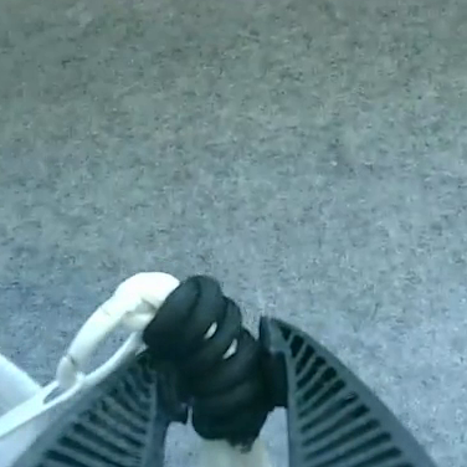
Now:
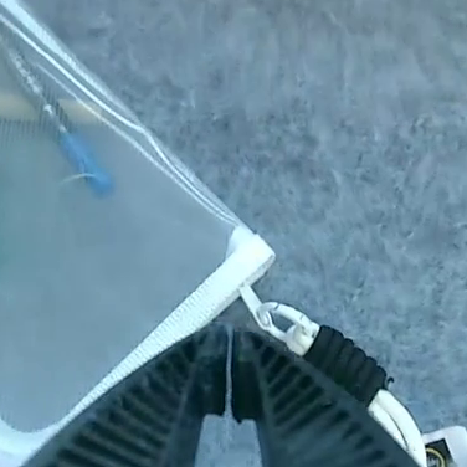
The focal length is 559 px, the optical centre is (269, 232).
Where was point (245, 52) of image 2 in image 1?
hidden
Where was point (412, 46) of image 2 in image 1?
hidden
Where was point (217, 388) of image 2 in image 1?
on the gripper
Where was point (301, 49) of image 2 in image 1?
hidden
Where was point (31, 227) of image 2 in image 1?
out of view
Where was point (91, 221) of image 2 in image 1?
out of view
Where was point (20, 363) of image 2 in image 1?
out of view
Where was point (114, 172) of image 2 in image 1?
out of view
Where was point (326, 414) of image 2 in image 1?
on the gripper
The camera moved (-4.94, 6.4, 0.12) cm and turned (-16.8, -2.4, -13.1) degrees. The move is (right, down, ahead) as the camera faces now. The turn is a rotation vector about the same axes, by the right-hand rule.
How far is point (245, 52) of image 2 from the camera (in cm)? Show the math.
In image 1: hidden, so can't triangulate
Depth by eye ≈ 25.1 cm
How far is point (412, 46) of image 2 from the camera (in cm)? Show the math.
In image 1: hidden, so can't triangulate
Depth by eye ≈ 25.0 cm
